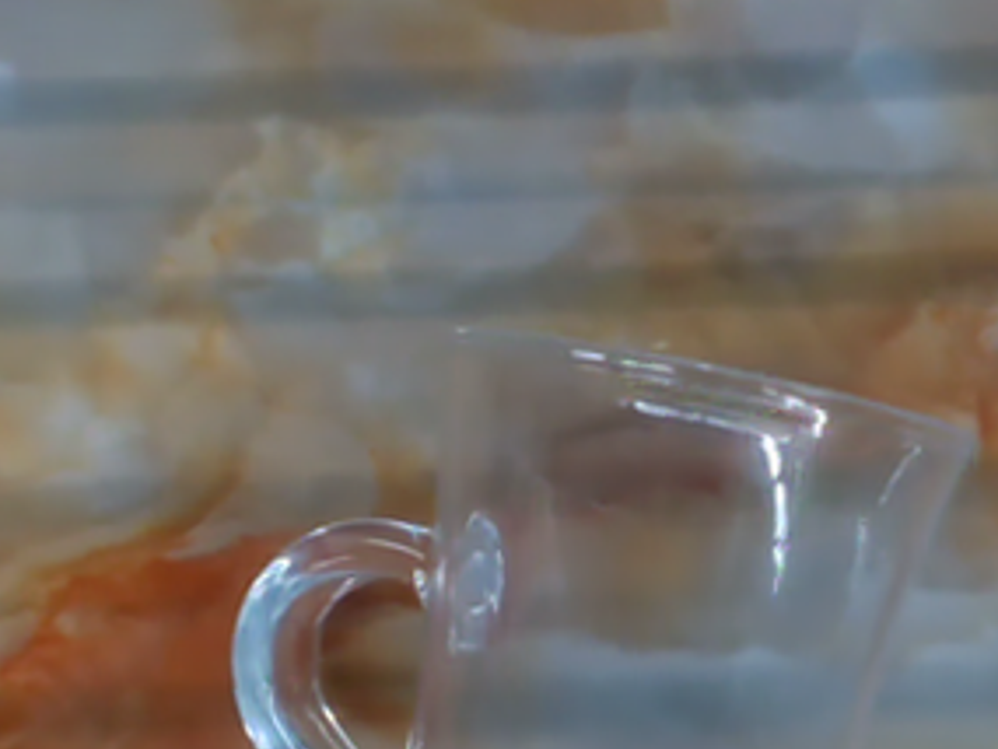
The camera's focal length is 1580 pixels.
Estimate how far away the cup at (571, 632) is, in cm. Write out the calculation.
Actual size ≈ 11.7 cm
Opposite edges: (299, 539), (863, 732)
Size in pixels = √((863 − 299)² + (732 − 539)²) = 596 px
Depth = focal length × actual size ÷ size in pixels = 1580 × 11.7 ÷ 596 = 31.0 cm
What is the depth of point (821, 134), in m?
0.31
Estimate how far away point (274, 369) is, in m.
0.32
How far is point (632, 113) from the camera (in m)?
0.32
